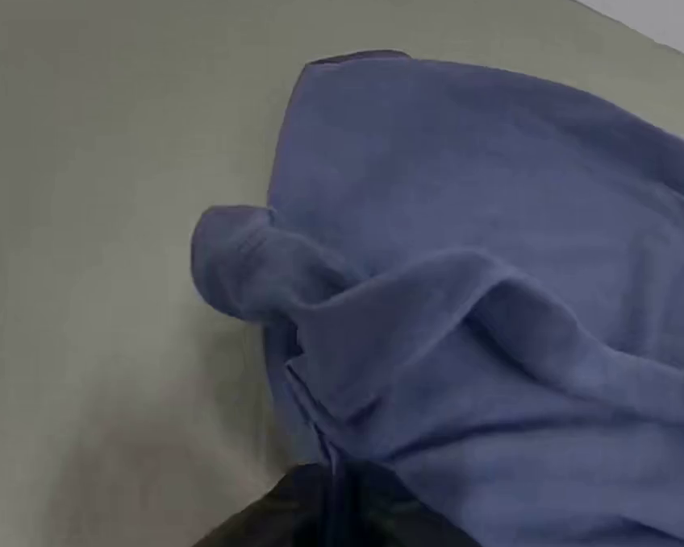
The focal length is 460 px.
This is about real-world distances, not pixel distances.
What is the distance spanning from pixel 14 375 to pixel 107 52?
214mm

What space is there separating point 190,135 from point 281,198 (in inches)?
2.47

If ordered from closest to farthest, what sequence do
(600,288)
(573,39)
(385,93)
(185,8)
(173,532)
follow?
1. (173,532)
2. (600,288)
3. (385,93)
4. (185,8)
5. (573,39)

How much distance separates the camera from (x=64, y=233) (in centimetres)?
15.4

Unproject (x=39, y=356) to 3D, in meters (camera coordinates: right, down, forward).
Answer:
(-0.097, 0.026, 0.125)

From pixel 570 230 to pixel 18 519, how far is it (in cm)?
23.6

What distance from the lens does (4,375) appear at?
0.118m

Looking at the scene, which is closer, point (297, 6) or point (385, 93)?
point (385, 93)

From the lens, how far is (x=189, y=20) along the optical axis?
284 mm

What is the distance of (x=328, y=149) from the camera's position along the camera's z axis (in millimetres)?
194

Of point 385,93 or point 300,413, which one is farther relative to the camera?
point 385,93

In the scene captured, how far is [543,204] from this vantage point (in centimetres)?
19.8

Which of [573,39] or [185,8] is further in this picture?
[573,39]

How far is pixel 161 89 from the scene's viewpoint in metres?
0.221

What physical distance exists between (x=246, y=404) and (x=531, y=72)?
346 millimetres

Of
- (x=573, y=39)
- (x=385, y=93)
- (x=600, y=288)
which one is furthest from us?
(x=573, y=39)

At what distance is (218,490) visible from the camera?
11.3 centimetres

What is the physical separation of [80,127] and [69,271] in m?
0.090

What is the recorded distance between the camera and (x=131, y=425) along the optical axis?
119 millimetres

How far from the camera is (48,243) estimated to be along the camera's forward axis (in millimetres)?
150

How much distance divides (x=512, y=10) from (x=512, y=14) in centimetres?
2.4

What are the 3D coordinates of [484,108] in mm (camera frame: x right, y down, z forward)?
(73, -85, 219)

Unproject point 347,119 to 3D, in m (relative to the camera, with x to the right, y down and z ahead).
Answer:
(0.002, -0.071, 0.203)
